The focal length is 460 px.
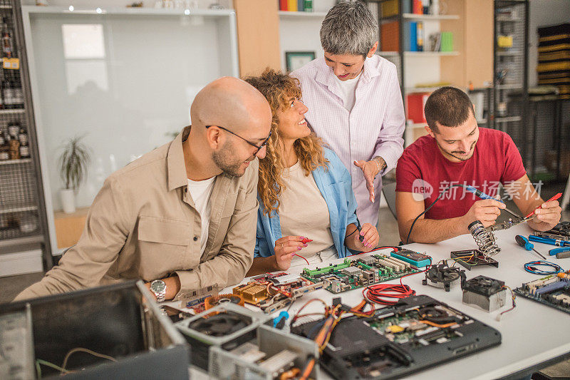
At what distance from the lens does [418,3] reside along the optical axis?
5723 millimetres

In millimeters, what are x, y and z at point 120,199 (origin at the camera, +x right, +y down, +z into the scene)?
(-557, 31, 1548)

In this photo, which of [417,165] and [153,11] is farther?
[153,11]

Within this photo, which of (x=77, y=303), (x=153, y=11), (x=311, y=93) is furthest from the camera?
(x=153, y=11)

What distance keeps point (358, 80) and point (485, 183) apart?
919 mm

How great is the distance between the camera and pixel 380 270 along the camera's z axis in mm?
1682

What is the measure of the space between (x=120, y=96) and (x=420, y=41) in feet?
12.2

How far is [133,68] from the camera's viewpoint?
15.2 ft

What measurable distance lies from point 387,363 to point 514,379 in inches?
13.4

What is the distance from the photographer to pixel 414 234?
83.7 inches

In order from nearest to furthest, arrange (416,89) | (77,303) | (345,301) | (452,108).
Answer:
(77,303) → (345,301) → (452,108) → (416,89)

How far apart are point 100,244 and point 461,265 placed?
1.33 meters

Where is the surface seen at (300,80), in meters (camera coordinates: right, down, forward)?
(0.09, -0.66, 2.74)

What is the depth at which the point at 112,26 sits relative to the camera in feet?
14.7

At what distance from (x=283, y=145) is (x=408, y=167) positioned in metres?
0.67

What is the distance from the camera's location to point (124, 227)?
61.8 inches

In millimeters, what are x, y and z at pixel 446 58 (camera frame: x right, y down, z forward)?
(2246, -1824, 6375)

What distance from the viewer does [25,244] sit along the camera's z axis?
4676 mm

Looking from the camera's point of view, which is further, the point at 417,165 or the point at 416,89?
the point at 416,89

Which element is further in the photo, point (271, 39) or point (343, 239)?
point (271, 39)

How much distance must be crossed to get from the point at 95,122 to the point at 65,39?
2.68 feet

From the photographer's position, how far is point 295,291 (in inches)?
58.6

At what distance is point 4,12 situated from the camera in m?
4.18
